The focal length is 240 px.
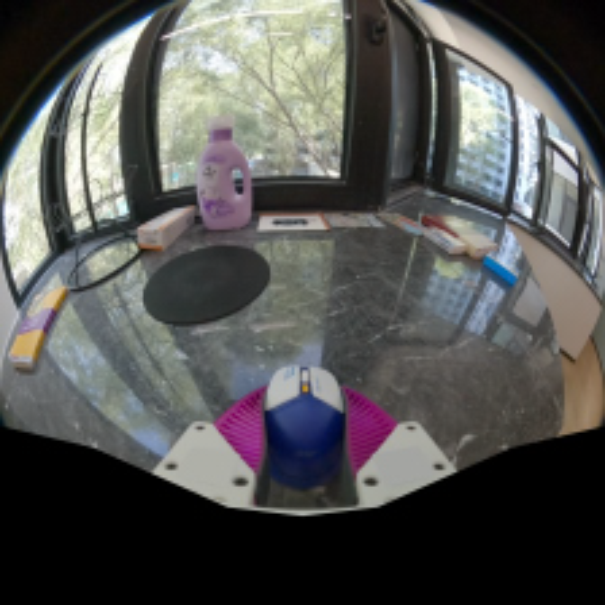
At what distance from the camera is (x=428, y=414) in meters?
0.19

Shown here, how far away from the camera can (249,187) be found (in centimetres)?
47.7

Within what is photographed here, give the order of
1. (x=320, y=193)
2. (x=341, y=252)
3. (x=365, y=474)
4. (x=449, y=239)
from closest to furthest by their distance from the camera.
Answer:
(x=365, y=474) → (x=341, y=252) → (x=449, y=239) → (x=320, y=193)

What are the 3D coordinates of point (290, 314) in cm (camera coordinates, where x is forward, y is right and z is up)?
(29.6, -1.6, -1.6)

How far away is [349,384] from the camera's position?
0.716ft

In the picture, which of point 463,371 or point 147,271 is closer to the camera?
point 463,371

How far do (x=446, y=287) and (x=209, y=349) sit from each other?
380 millimetres

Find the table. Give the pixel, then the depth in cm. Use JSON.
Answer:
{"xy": [352, 311], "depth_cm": 30.2}

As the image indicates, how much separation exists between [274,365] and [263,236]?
0.32 meters

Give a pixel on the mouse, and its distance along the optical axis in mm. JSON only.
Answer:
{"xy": [303, 428], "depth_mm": 109}

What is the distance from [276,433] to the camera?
109mm

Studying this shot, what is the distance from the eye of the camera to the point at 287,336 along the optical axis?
267 millimetres

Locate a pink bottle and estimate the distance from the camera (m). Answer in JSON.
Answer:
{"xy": [225, 179], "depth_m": 0.438}

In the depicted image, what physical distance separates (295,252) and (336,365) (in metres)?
0.25

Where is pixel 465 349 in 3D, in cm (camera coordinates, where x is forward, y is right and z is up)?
(24.8, 21.1, -6.2)

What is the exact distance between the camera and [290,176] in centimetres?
59.1

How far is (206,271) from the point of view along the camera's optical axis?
1.215ft

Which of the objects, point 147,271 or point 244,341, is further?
point 147,271

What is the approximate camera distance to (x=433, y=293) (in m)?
0.34

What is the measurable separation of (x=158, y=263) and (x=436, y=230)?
647mm

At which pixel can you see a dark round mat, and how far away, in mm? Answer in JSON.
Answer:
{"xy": [206, 284], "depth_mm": 339}
